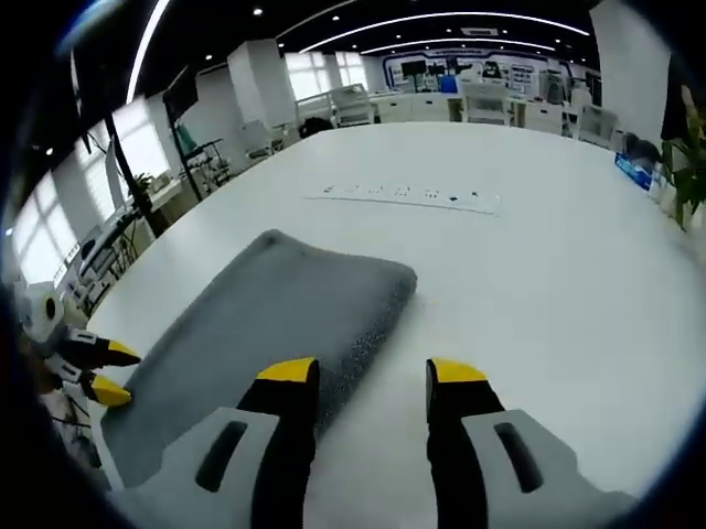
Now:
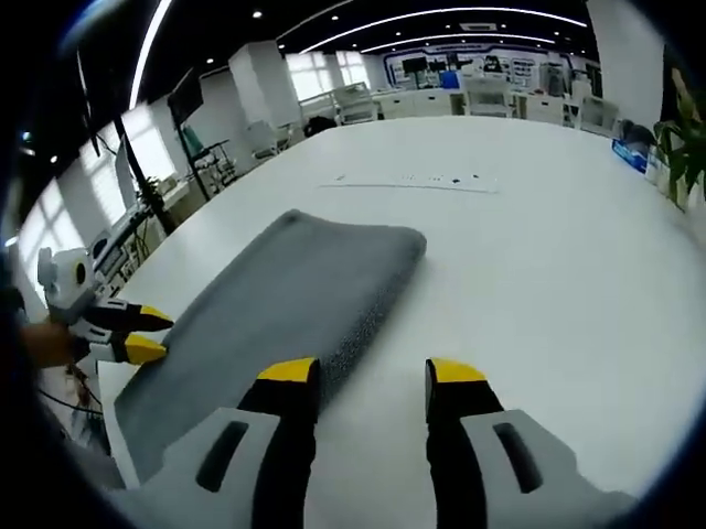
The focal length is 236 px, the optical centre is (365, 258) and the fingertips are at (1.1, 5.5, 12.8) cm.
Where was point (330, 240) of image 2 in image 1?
[312, 268]
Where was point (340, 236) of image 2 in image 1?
[323, 264]
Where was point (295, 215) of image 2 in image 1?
[274, 236]
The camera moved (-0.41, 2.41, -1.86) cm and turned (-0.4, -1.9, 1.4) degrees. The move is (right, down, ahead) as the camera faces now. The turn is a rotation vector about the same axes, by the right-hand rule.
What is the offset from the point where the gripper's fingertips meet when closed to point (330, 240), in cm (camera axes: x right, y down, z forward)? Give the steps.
Same point in image 1: (312, 268)
Lens distortion: small
Corrected for the turn = (312, 268) rotated by (0.4, 1.9, -1.4) degrees = (320, 267)
Parallax in y = 267 - 240 = 27 px
Pixels from centre = 267 - 258 = 9 px
Depth = (focal length * move down - pixels from centre * move ahead) / parallax = (236 * 2.41 - 9 * (-1.86)) / 27 = (568.76 - (-16.74)) / 27 = 585.5 / 27 = 21.7 cm
Right of the camera = (x - centre x) * depth / focal length = (330 - 365) * 21.7 / 236 = -3.2 cm
Down from the camera = (y - centre y) * depth / focal length = (240 - 258) * 21.7 / 236 = -1.7 cm
Offset = (right, down, depth) - fingertips = (-3.2, -1.7, 21.7) - (1.1, 5.5, 12.8) = (-4.3, -7.2, 8.9) cm
Between the fingers? no
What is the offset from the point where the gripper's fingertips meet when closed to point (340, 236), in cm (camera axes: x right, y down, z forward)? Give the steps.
Same point in image 1: (323, 264)
Lens distortion: small
Corrected for the turn = (323, 264) rotated by (0.4, 1.9, -1.4) degrees = (331, 263)
Parallax in y = 263 - 236 = 27 px
Pixels from centre = 263 - 258 = 5 px
Depth = (focal length * move down - pixels from centre * move ahead) / parallax = (236 * 2.41 - 5 * (-1.86)) / 27 = (568.76 - (-9.3)) / 27 = 578.06 / 27 = 21.4 cm
Right of the camera = (x - centre x) * depth / focal length = (340 - 365) * 21.4 / 236 = -2.3 cm
Down from the camera = (y - centre y) * depth / focal length = (236 - 258) * 21.4 / 236 = -2.0 cm
Offset = (right, down, depth) - fingertips = (-2.3, -2.0, 21.4) - (1.1, 5.5, 12.8) = (-3.4, -7.5, 8.6) cm
Between the fingers? no
